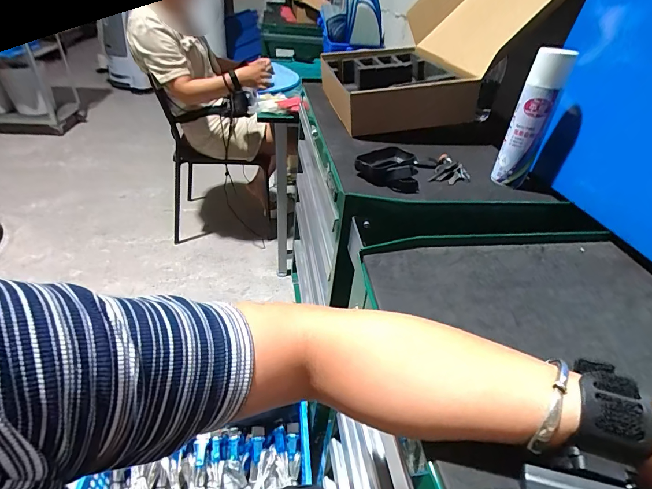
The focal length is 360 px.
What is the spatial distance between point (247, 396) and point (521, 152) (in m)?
0.53

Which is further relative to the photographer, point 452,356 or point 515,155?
point 515,155

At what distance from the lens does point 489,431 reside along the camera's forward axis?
0.719ft

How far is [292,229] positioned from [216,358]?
172.6 centimetres

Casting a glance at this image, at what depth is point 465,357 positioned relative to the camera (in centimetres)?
23.7

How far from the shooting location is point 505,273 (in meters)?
0.40

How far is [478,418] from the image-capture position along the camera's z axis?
0.22m

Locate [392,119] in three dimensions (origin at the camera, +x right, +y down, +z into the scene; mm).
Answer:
(135, -254, 730)

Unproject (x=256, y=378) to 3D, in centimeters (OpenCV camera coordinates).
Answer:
(-4.6, 8.8, 23.7)

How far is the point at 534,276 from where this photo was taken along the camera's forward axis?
39.8 centimetres

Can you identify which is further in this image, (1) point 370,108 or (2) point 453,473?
(1) point 370,108

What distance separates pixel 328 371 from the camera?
247 millimetres

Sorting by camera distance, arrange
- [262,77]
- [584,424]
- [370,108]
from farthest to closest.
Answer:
[262,77], [370,108], [584,424]

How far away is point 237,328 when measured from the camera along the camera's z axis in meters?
0.24

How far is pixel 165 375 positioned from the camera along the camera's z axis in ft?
0.68

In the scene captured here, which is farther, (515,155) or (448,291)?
(515,155)

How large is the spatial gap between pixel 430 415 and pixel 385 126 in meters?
0.64

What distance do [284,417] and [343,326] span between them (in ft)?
2.86

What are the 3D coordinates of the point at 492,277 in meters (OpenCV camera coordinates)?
(0.182, 0.036, 0.392)

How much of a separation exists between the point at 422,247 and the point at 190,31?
187.4 cm

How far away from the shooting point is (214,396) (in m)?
0.22

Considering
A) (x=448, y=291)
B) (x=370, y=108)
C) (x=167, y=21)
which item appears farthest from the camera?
(x=167, y=21)

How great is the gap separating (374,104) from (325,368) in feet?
1.86
